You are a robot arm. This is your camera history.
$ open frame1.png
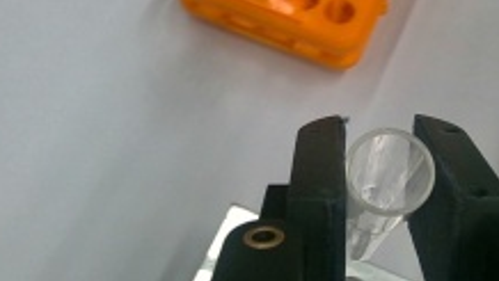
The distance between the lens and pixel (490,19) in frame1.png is 32.0 centimeters.
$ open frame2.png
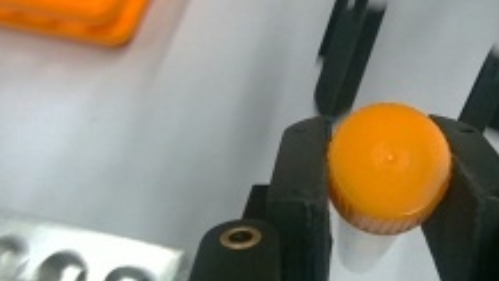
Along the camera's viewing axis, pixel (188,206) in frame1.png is 29.9 centimeters out.
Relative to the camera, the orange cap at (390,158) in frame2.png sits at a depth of 8.3 centimeters.
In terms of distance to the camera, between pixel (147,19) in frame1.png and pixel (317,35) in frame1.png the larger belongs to pixel (147,19) in frame1.png.
